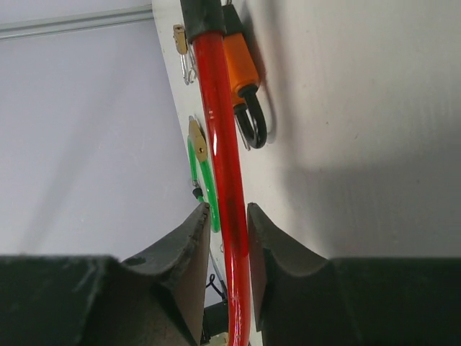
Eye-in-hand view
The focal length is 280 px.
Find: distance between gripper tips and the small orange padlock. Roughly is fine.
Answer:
~7 cm
